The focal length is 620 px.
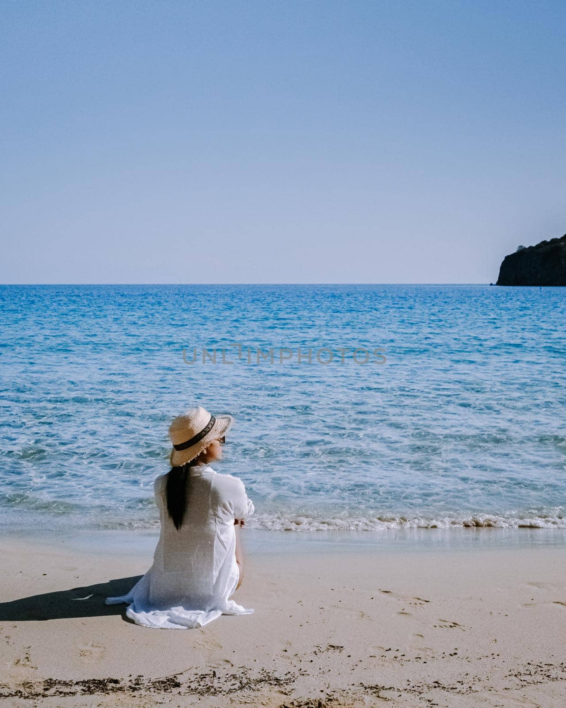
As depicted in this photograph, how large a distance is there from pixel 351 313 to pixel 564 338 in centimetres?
2170

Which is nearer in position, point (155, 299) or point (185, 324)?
point (185, 324)

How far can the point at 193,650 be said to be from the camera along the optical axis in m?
3.20

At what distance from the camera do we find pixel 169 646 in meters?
3.24

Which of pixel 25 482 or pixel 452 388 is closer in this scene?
pixel 25 482

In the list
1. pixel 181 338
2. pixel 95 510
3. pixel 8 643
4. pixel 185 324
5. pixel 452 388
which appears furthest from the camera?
pixel 185 324

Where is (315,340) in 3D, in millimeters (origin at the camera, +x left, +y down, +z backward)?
(-1341, -546, -25938)

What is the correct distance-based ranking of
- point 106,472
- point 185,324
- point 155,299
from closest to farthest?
point 106,472
point 185,324
point 155,299

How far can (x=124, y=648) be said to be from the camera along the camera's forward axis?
126 inches

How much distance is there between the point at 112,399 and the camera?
11.6 m

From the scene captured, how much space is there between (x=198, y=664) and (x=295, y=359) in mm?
16151

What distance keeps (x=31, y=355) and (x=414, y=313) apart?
30553 millimetres

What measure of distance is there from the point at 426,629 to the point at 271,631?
2.87 feet

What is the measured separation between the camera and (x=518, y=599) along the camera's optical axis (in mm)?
3955

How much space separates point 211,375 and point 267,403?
4.02 meters

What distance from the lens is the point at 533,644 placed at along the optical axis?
10.8ft

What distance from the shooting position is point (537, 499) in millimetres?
6410

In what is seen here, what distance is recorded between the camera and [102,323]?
33188 mm

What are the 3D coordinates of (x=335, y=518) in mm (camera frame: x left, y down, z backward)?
(-509, 1585, -5969)

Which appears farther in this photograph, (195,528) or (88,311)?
(88,311)

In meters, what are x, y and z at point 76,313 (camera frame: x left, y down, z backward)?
(14.17, -2.77, -42.50)

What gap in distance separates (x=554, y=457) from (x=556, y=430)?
4.52 feet

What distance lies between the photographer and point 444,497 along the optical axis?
6.55 meters
